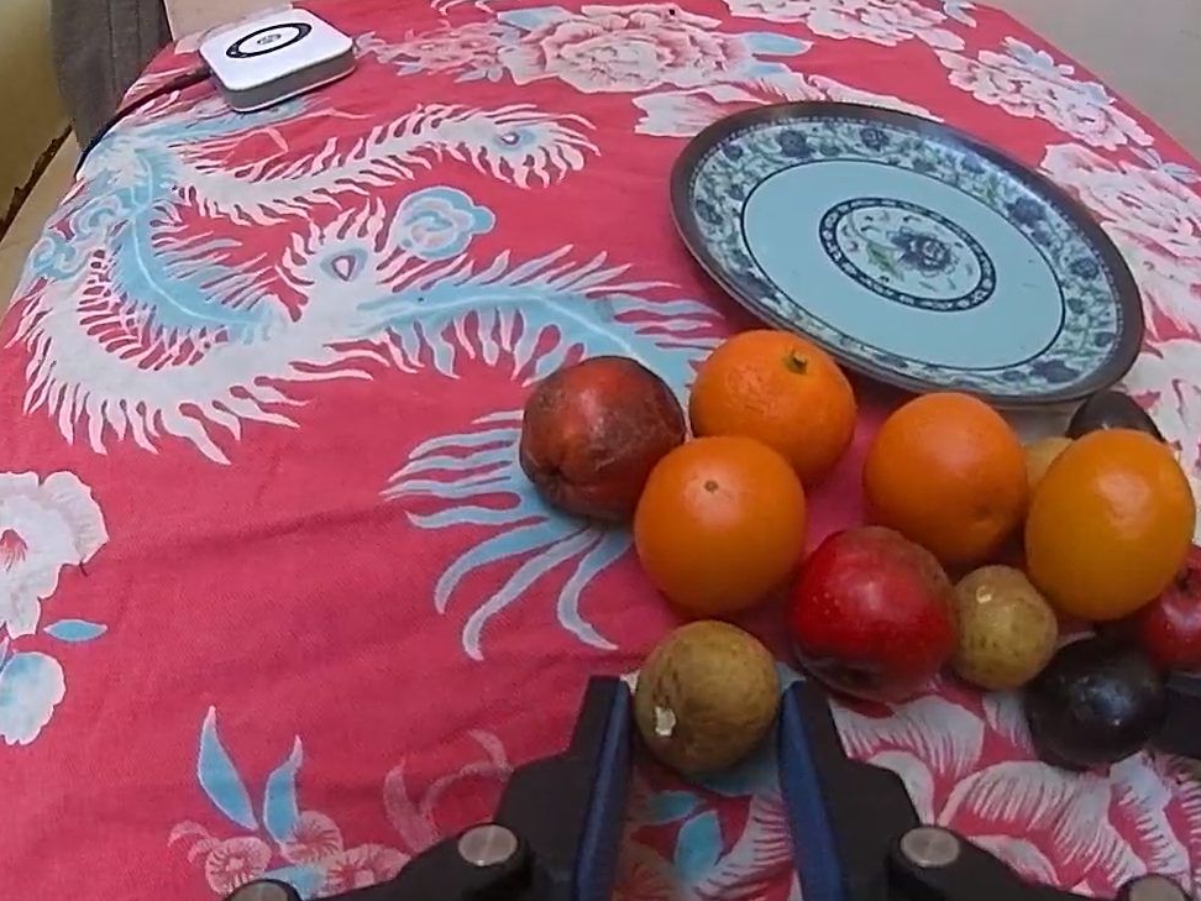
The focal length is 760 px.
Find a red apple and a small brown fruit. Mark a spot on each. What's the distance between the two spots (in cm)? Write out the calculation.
Red apple: pixel (1190, 612), depth ≈ 12.7 cm
Small brown fruit: pixel (708, 689), depth ≈ 11.3 cm
Offset in the image plane ≈ 9.7 cm
Depth offset = 12.7 − 11.3 = 1.4 cm
Distance = √(offset in the image plane² + depth offset²) = √(9.7² + 1.4²) = 9.8 cm
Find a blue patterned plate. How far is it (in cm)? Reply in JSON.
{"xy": [916, 256], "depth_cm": 21.5}
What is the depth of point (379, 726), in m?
0.124
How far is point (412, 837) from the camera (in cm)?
11.4
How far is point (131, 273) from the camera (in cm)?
18.5
